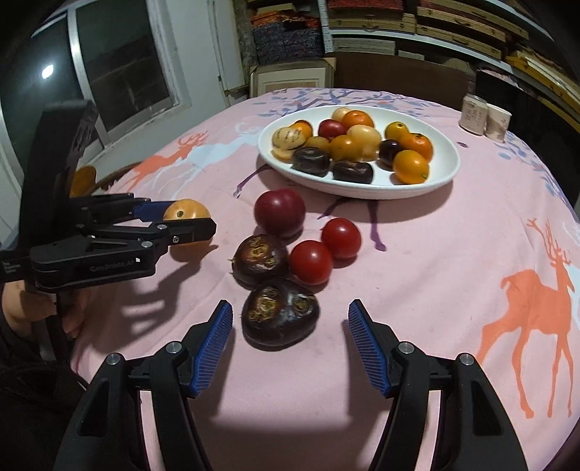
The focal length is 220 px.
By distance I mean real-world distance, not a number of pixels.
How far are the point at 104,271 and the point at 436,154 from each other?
0.350m

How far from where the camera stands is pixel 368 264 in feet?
0.520

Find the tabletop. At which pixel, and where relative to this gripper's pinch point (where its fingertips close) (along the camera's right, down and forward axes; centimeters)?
[452,253], offset (13.3, -3.1, 2.2)

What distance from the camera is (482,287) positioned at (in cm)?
12.4

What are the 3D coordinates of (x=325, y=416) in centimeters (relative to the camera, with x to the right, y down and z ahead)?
(1.8, 9.1, 9.3)

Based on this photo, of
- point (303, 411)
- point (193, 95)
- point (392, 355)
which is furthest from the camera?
point (193, 95)

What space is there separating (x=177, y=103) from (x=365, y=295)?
158.1 cm

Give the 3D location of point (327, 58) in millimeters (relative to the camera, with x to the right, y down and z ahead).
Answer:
(221, -1170, 1003)

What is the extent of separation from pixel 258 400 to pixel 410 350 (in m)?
0.086

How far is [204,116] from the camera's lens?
124.4 cm

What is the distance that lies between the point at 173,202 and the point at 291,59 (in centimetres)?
166.2

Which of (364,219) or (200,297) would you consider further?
(364,219)

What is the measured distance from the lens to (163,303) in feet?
0.507

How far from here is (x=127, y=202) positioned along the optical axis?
0.154 metres

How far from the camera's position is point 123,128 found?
868 millimetres

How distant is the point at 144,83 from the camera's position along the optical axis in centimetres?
85.7

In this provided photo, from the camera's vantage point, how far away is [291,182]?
23.9cm
